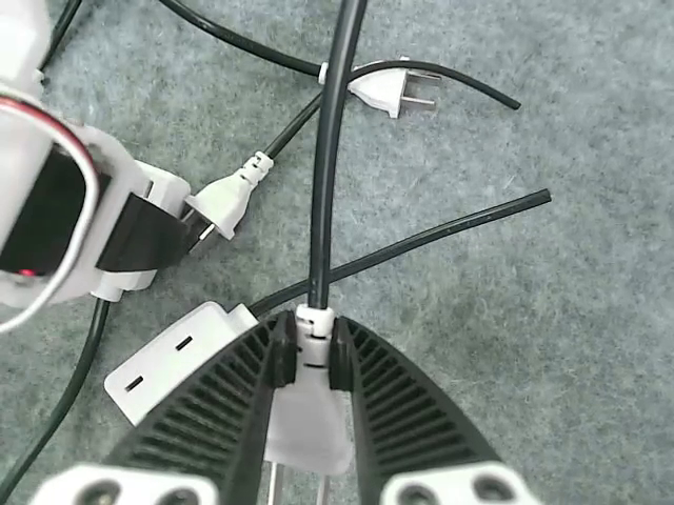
**Question:** Between the white plug at (306, 416) and the loose white socket at (174, 363), which is nearer the lens? Reply in plain English.
**Answer:** For the loose white socket at (174, 363) versus the white plug at (306, 416), closer to the camera is the white plug.

**Question:** Looking at this photo, what's the depth of point (212, 218)? Reply in plain English.
**Answer:** The camera is separated from point (212, 218) by 7.5 inches.

**Question:** Calculate the distance from the white plug at (306, 416) to point (575, 56). Reply in plain English.
**Answer:** A straight line from the white plug at (306, 416) to point (575, 56) would be 7.8 inches long.

**Question:** How far off is the loose white socket at (174, 363) from point (106, 351)? Reply in plain English.
**Answer:** The direct distance between point (106, 351) and the loose white socket at (174, 363) works out to 1.9 inches.

**Question:** Point (106, 351): less than 4 inches from camera?
**Answer:** No

**Question:** Range to point (617, 211)? Reply in plain English.
**Answer:** The distance from the camera to point (617, 211) comes out to 8.2 inches.

